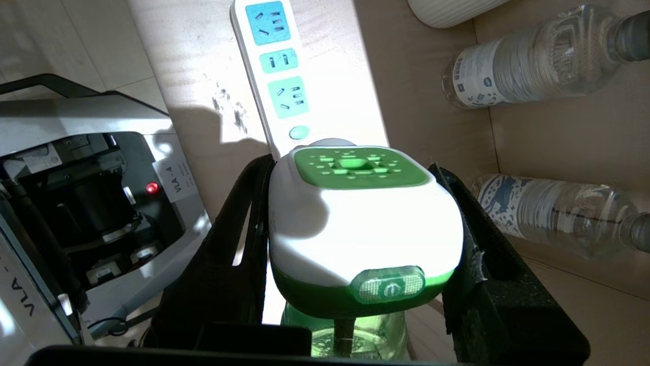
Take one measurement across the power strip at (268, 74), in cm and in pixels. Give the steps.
True size ≈ 5.1 cm
Endpoints: (249, 81), (303, 63)
Size in the image = √((303 − 249)² + (81 − 63)²) = 57 px
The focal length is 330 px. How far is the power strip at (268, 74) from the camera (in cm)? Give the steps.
Distance = focal length × true size / size in the image = 330 × 5.1 / 57 = 29.5 cm
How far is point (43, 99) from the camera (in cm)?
70.1
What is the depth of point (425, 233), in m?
0.077
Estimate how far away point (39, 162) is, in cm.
72.8
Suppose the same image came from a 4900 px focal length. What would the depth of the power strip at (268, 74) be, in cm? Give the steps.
Distance = focal length × true size / size in the image = 4900 × 5.1 / 57 = 438.4 cm
